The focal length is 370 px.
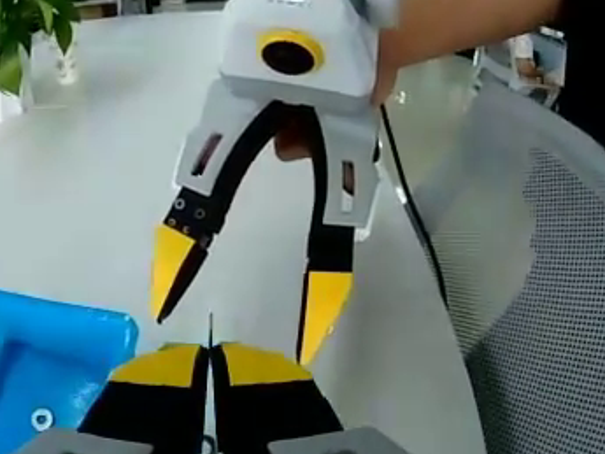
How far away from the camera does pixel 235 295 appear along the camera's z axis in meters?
0.272

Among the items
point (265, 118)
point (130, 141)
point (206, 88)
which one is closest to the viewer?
point (265, 118)

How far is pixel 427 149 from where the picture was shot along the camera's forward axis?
7.599ft

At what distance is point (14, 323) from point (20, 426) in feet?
0.237

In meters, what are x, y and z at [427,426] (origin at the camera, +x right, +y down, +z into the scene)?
(0.087, 0.128, 0.205)

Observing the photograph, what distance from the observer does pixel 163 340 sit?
0.231m

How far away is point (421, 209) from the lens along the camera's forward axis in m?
0.384

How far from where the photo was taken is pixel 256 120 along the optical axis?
0.607ft

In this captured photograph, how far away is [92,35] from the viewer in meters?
1.009

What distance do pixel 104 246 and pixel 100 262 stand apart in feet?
0.062

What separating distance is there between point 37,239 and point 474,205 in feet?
1.339

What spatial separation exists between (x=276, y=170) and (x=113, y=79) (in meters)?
0.466

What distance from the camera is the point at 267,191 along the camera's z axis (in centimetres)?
38.0

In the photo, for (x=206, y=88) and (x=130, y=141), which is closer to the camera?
(x=130, y=141)

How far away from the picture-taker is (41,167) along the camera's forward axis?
1.199ft

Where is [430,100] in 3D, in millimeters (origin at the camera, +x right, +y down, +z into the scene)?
(1212, -1074, 3094)

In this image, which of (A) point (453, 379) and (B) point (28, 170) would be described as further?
(B) point (28, 170)

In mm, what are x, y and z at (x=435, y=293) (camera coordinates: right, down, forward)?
(113, 57, 293)

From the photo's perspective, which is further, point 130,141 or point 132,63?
point 132,63

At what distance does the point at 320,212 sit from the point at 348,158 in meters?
0.031

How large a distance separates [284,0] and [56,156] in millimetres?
403

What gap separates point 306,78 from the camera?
156 millimetres

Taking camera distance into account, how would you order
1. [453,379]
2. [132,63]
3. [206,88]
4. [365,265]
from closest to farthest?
[453,379]
[365,265]
[206,88]
[132,63]
